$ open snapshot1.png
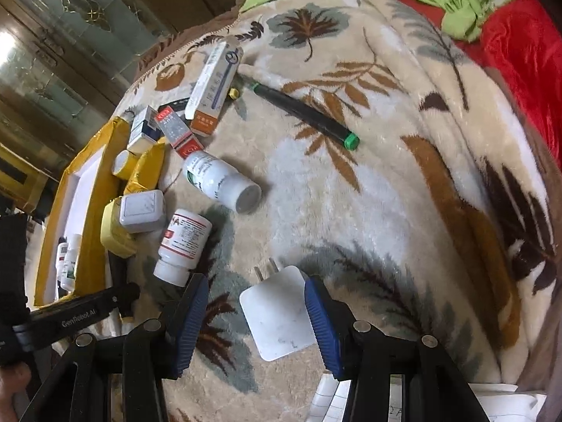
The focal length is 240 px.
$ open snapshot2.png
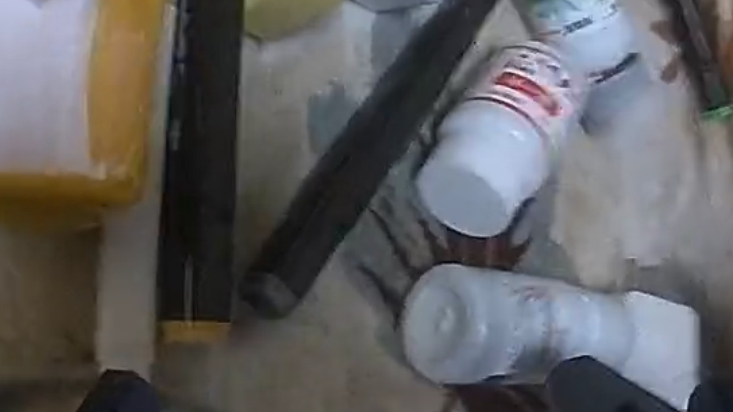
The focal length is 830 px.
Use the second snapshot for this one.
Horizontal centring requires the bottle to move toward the left.
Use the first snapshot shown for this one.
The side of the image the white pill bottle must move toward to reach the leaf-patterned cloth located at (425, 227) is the right.
